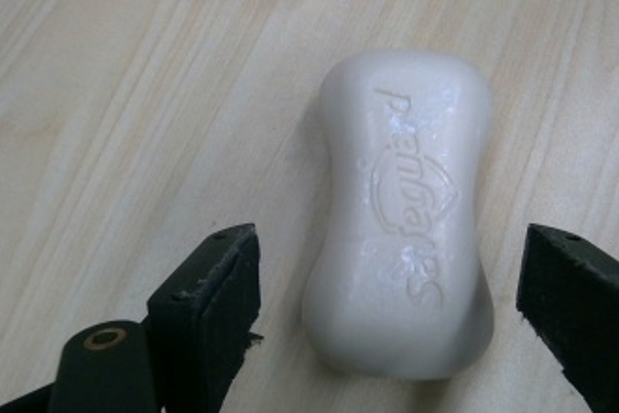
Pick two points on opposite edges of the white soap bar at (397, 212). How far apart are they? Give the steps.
Physical size ≈ 8.9 cm
Edge pixels: (397, 51), (397, 378)
Apparent size = 378 - 51 = 327 px
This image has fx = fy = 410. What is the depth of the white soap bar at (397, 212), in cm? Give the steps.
Distance from the camera = focal length * physical size / apparent size = 410 * 8.9 / 327 = 11.2 cm
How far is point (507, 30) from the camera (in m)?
0.148
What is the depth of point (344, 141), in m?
0.112
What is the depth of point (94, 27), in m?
0.148
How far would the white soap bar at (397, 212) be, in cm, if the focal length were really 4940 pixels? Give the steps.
Distance from the camera = focal length * physical size / apparent size = 4940 * 8.9 / 327 = 134.5 cm
